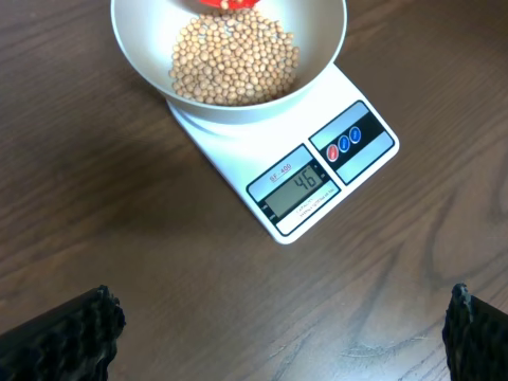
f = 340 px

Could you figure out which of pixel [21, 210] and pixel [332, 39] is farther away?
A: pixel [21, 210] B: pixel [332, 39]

A

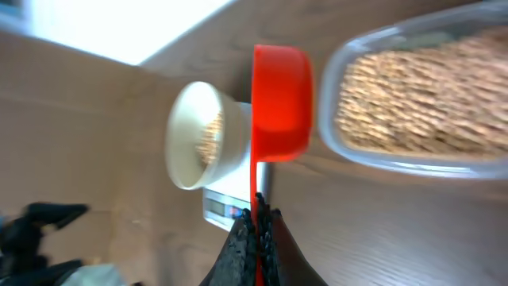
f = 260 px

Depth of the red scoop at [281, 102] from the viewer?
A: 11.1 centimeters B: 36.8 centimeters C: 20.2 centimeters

A

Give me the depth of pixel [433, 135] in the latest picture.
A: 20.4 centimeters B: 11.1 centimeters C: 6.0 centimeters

A

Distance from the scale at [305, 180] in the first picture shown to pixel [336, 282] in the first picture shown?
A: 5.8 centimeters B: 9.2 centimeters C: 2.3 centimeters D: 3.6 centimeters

B

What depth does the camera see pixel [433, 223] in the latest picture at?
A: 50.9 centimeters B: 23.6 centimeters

B

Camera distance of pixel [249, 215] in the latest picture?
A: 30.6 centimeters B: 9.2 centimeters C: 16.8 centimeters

B

